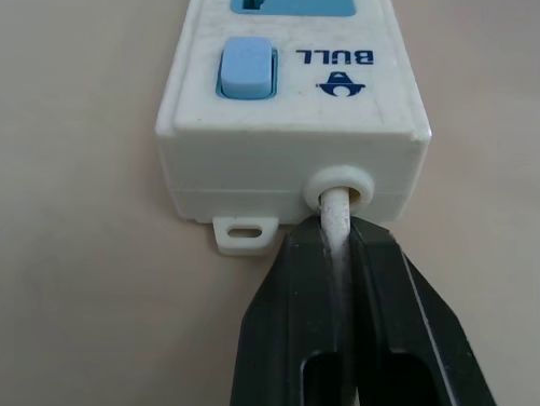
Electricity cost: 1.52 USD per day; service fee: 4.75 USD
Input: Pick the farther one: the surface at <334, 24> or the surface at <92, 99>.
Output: surface at <92, 99>
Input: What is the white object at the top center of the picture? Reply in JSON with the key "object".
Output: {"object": "power strip"}
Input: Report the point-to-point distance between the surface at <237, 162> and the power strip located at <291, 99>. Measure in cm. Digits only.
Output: 2
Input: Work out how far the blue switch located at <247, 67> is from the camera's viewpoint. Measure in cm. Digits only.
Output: 9
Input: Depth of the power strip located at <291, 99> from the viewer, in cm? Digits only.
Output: 9
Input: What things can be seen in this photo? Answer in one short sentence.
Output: A white power strip with a blue switch, its white cord, and a black gripper are on or above a beige surface.
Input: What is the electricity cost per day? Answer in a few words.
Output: 1.52 USD per day
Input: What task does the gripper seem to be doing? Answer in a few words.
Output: Gripping the power strip's cord
